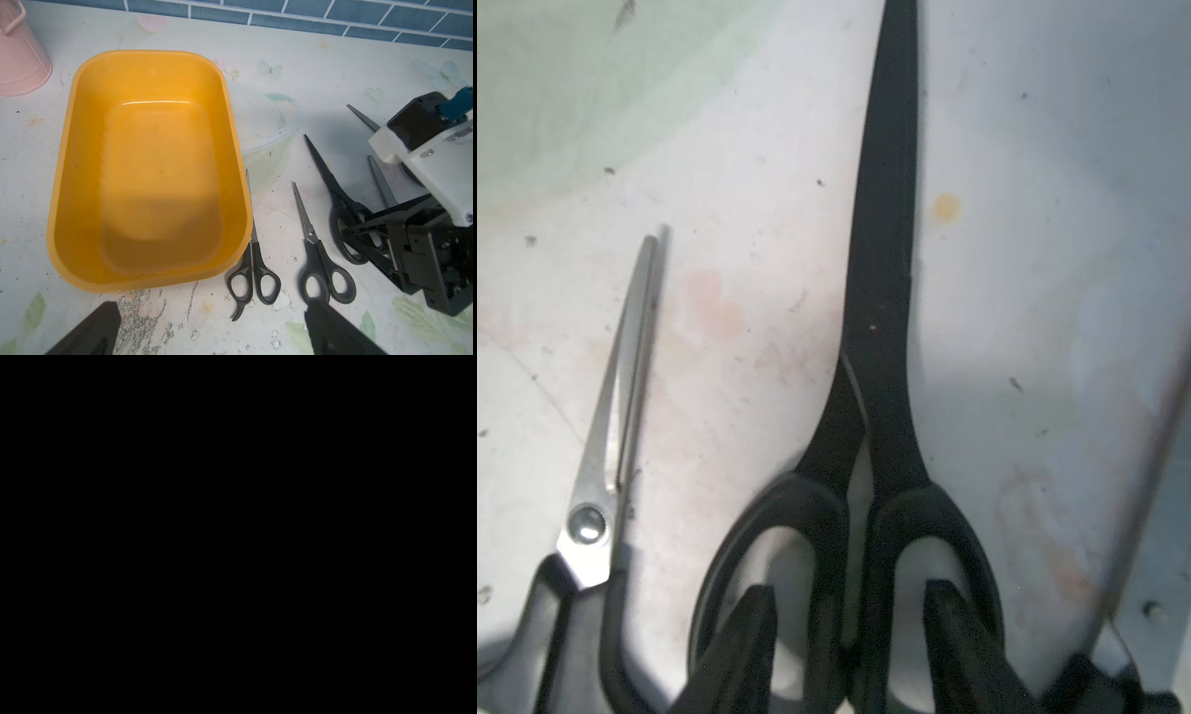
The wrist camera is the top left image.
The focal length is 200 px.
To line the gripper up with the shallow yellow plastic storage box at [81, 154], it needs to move 129 mm to the left.
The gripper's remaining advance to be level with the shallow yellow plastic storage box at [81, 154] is 125 mm.
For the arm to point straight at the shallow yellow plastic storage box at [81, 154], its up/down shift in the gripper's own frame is 26 mm up.
